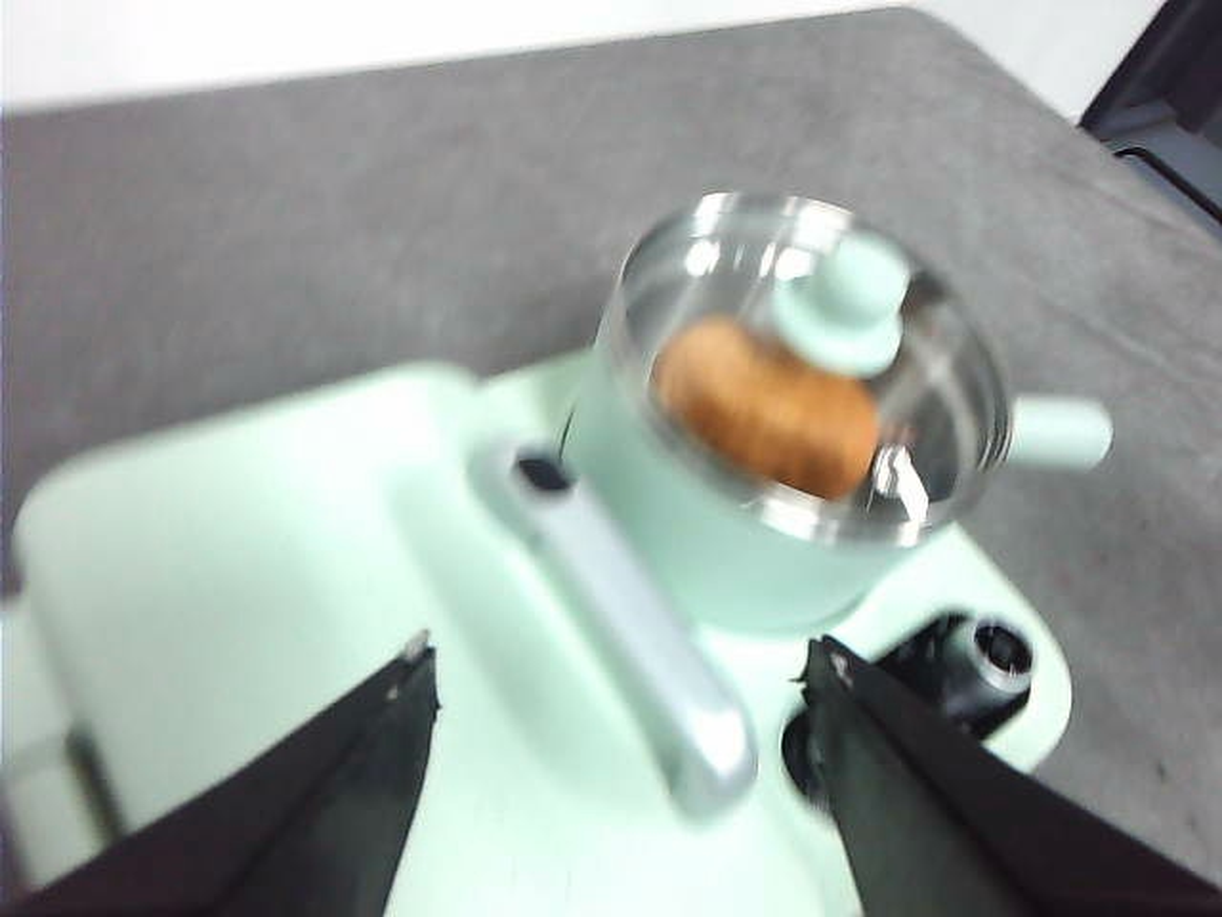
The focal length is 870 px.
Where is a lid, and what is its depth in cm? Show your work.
Location: (804, 363)
Edge pixels: (638, 246), (980, 490)
Size in the image = √((980 - 638)² + (490 - 246)²) = 420 px
Physical size ≈ 15.5 cm
Distance from the camera = focal length × physical size / size in the image = 870 × 15.5 / 420 = 32.1 cm
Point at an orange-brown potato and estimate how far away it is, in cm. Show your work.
Location: (795, 425)
Edge pixels: (659, 355), (871, 459)
Size in the image = √((871 - 659)² + (459 - 355)²) = 236 px
Physical size ≈ 8.9 cm
Distance from the camera = focal length × physical size / size in the image = 870 × 8.9 / 236 = 32.8 cm
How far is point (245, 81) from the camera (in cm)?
55.2
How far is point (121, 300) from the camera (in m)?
0.429
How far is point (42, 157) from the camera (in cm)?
47.2
